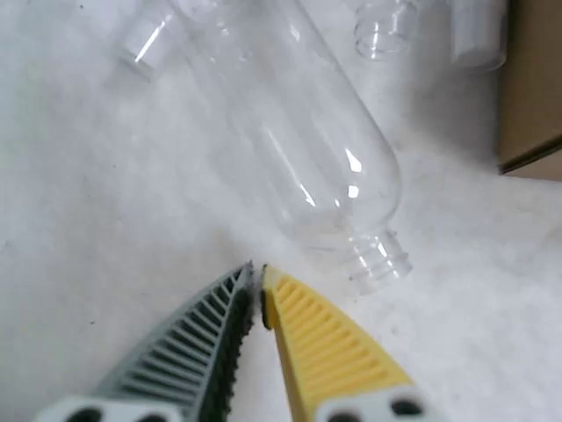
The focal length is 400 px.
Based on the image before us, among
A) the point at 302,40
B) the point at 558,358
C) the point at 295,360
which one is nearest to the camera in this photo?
the point at 295,360

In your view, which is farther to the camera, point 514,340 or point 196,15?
point 196,15

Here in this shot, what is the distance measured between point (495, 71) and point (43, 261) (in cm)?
18.4

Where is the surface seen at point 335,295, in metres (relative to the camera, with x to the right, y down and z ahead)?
(0.019, 0.030, 0.139)

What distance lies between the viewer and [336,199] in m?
0.14

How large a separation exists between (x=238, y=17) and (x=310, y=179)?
73 mm

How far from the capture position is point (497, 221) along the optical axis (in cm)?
14.0

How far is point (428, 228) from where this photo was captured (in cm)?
14.1

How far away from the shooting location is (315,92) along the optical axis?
0.15 m

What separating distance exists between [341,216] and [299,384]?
0.233ft

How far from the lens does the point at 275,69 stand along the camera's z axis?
15.6 cm

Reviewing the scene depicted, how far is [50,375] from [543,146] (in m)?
0.18

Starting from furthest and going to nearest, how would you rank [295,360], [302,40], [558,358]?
[302,40], [558,358], [295,360]

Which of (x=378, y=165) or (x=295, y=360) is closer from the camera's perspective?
(x=295, y=360)

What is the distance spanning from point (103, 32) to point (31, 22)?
0.03 metres

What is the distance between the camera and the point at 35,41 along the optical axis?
166 millimetres

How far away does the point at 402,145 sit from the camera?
0.482 feet

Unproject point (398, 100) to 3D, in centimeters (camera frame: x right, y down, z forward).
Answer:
(4.4, -4.2, 15.0)

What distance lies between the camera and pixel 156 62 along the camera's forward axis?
15.8 centimetres

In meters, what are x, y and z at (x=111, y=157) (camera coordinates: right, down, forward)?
(-0.066, -0.021, 0.155)

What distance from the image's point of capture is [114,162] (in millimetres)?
154

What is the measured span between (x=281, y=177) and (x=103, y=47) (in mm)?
92
